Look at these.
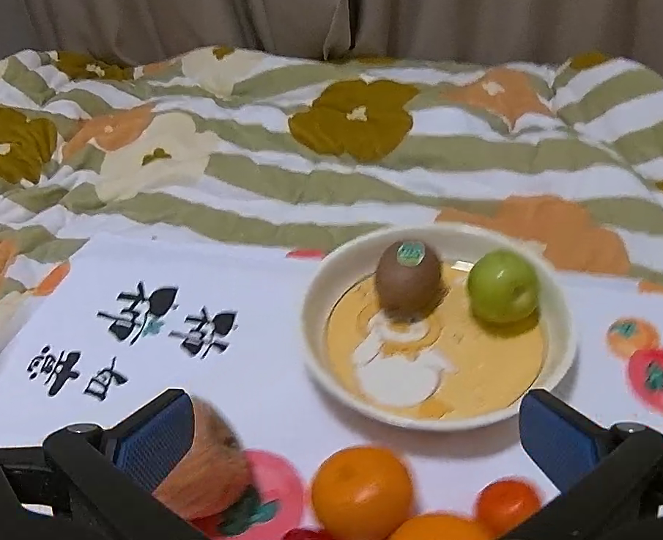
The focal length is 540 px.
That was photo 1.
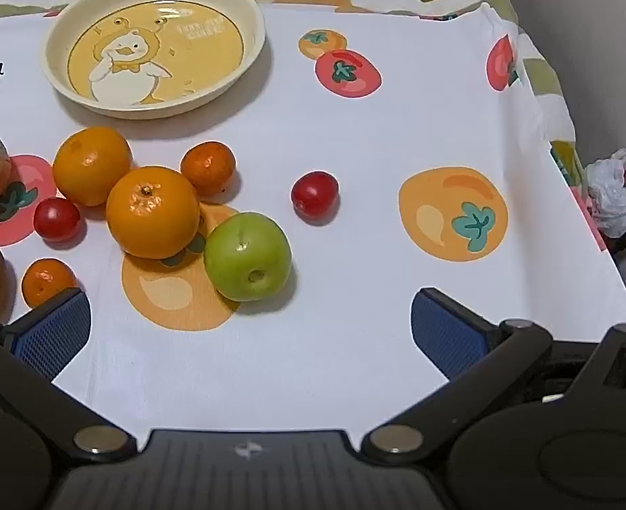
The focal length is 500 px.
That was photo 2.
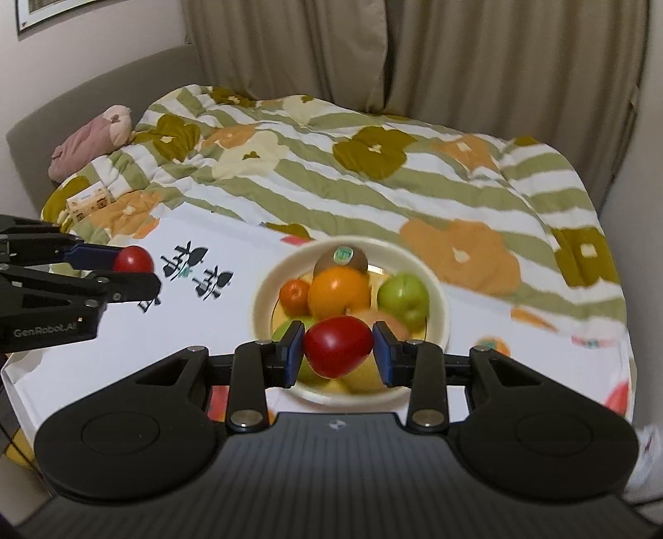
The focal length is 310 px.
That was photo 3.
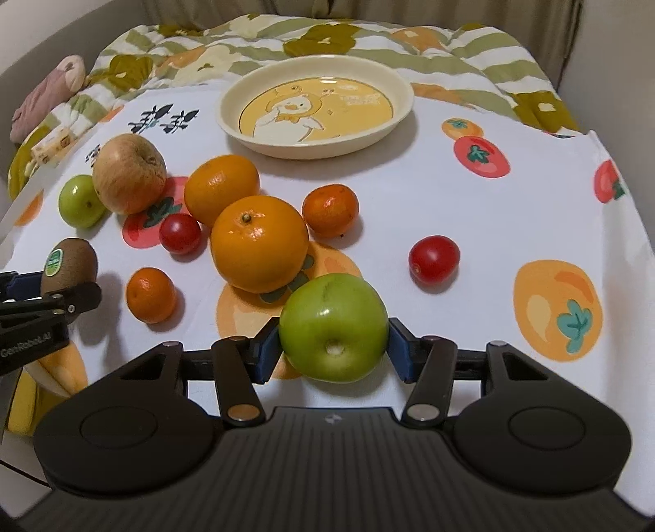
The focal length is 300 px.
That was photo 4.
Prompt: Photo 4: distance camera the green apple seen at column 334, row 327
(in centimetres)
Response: 11.2 cm.

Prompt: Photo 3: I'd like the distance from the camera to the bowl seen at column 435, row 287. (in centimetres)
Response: 30.8 cm.

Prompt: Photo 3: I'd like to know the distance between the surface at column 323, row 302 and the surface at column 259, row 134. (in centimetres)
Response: 91.2 cm.

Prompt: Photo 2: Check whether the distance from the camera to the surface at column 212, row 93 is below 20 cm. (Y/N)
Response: N.

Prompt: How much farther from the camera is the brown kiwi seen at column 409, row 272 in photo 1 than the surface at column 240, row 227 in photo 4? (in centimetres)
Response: 23.0 cm.

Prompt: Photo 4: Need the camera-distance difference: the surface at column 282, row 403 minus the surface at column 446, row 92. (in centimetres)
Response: -46.3 cm.

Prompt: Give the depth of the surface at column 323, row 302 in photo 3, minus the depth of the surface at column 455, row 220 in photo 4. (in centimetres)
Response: 5.9 cm.

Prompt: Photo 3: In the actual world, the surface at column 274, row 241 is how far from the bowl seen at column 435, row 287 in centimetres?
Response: 22.6 cm.

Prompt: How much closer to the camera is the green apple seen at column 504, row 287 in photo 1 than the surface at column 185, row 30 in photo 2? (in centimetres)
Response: 5.8 cm.

